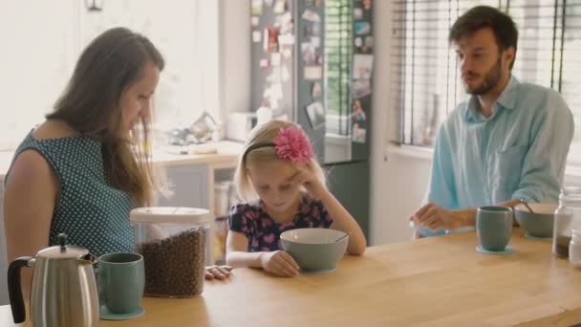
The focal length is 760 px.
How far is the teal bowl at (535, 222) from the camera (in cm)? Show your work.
Opposite edges: (514, 217), (554, 217)
Actual span ≈ 11.4 cm
Span in the image = 554 - 514 = 40 px
Depth = focal length * actual span / span in the image = 760 * 11.4 / 40 = 216.6 cm
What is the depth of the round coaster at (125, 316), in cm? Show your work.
Opposite edges: (99, 311), (144, 313)
Actual span ≈ 8.8 cm
Span in the image = sqrt((144 - 99)^2 + (313 - 311)^2) = 45 px
Depth = focal length * actual span / span in the image = 760 * 8.8 / 45 = 148.6 cm
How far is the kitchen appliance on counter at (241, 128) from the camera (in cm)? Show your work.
Opposite edges: (226, 125), (256, 125)
Actual span ≈ 17.7 cm
Span in the image = 256 - 226 = 30 px
Depth = focal length * actual span / span in the image = 760 * 17.7 / 30 = 448.4 cm
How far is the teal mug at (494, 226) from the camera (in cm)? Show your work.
Opposite edges: (494, 206), (494, 252)
Actual span ≈ 12.5 cm
Span in the image = 252 - 206 = 46 px
Depth = focal length * actual span / span in the image = 760 * 12.5 / 46 = 206.5 cm
